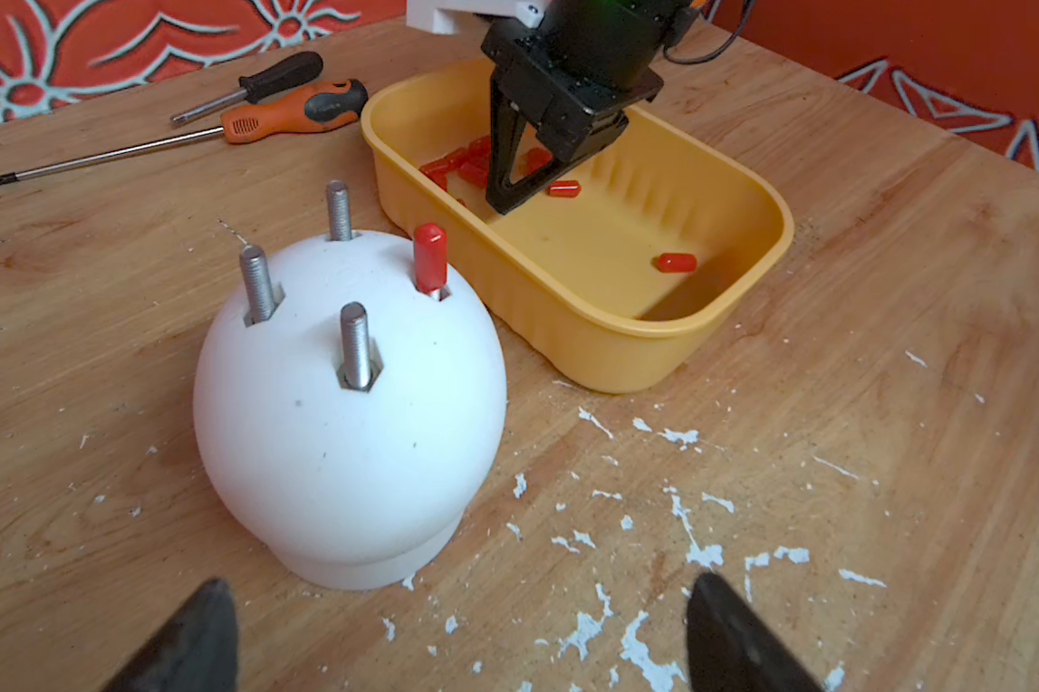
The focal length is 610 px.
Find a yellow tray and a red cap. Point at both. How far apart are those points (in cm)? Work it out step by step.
Yellow tray: at (559, 291), depth: about 28.3 cm
Red cap: at (426, 242), depth: about 19.8 cm
Offset across the image: about 6.0 cm
Depth offset = 28.3 - 19.8 = 8.5 cm
Distance = sqrt(offset across the image^2 + depth offset^2) = sqrt(6.0^2 + 8.5^2) = 10.4 cm
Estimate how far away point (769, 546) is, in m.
0.271
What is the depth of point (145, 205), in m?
0.404
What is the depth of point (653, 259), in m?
0.398
